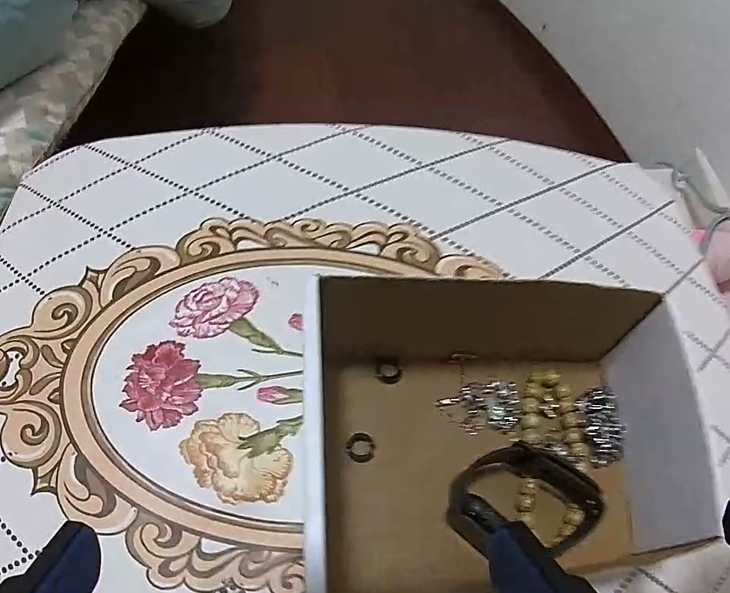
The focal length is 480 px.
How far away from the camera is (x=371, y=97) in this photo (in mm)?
1143

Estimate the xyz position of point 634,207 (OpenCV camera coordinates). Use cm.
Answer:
(22.8, -8.4, 34.9)

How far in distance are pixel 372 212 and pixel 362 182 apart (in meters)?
0.03

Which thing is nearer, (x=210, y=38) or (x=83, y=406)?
(x=83, y=406)

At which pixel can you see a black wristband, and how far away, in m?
(526,487), 0.205 m

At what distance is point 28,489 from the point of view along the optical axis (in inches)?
7.05

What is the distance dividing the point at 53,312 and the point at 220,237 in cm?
11.2

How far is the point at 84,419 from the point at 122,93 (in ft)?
3.96

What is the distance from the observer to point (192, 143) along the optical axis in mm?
326

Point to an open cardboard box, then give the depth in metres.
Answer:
[311,448], 0.143 metres

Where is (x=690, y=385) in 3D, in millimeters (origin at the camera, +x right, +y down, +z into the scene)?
(154, 32, 180)

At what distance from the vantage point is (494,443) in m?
0.22

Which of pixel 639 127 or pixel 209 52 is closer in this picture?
pixel 639 127

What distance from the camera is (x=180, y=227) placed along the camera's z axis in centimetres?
27.9

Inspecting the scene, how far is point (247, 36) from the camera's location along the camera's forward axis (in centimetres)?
131.0

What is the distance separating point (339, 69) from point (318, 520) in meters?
1.29

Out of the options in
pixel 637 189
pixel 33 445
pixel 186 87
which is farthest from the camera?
pixel 186 87

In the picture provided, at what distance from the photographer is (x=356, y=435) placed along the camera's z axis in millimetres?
214

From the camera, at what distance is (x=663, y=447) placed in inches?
7.60

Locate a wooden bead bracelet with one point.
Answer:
(545,402)
